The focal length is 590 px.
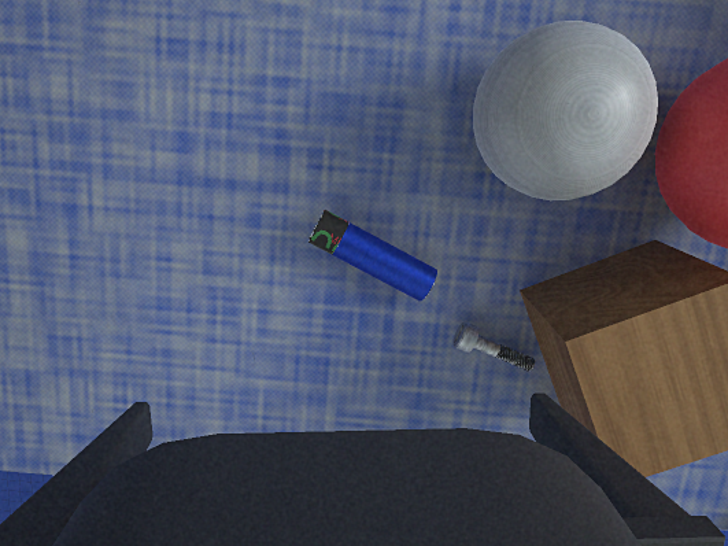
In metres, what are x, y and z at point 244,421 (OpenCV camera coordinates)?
(-0.052, 0.064, 0.257)

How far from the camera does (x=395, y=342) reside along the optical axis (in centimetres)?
24.8

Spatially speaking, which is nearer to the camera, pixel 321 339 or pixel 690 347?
pixel 690 347

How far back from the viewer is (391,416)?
256 mm

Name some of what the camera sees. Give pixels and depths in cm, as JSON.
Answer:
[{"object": "cube", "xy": [656, 355], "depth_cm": 18.9}, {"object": "ball", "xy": [565, 110], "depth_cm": 17.0}, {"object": "battery", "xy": [373, 255], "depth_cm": 22.3}, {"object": "bolt", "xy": [487, 346], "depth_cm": 23.9}]

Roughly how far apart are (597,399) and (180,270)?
6.37 inches

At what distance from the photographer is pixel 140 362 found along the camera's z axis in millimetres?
250

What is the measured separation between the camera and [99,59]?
0.22 metres

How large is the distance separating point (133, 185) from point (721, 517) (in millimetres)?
290

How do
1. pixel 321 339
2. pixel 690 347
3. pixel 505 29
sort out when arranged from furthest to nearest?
pixel 321 339
pixel 505 29
pixel 690 347

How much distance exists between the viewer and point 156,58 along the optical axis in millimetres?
218

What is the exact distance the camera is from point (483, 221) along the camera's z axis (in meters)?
0.23

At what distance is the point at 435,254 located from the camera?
238 millimetres

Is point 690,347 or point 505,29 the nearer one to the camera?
point 690,347

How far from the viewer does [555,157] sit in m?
0.18

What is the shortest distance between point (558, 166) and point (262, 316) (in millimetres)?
130

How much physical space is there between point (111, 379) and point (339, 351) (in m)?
0.10

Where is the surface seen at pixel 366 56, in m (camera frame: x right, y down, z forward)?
(0.001, -0.080, 0.218)
